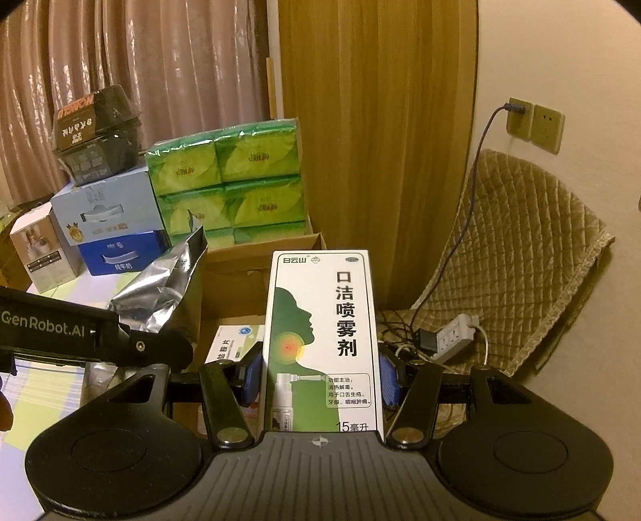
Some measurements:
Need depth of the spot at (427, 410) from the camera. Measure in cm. 6.6 cm.
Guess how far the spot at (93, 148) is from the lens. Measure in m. 0.400 m.
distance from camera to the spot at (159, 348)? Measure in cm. 12.3 cm.
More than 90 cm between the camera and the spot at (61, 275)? Nope.
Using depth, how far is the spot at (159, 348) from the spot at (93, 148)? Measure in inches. 20.3 in.
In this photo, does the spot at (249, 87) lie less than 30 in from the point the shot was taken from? Nope.
